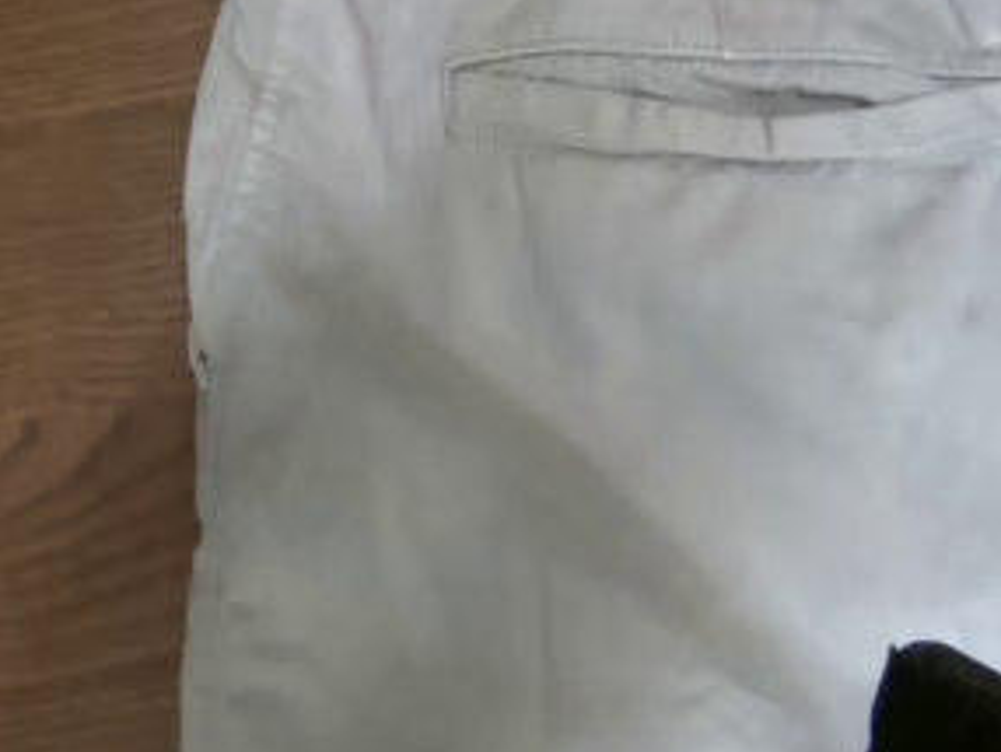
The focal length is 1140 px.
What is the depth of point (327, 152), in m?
0.33
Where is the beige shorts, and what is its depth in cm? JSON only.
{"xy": [817, 187], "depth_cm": 30.9}
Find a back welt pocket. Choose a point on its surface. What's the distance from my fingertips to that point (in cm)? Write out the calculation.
Where the fingertips would meet: pixel (327, 684), depth ≈ 9.5 cm
Back welt pocket: pixel (593, 99), depth ≈ 31.9 cm
Forward = object depth − fingertip depth = 31.9 − 9.5 = 22.4 cm
Right of the fingertips ≈ 7.2 cm
Down from the fingertips ≈ -8.5 cm
Total distance = √(forward² + right² + down²) = √(22.4² + 7.2² + (-8.5)²) = 25.0 cm
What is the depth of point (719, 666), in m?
0.31
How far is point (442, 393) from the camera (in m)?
0.33
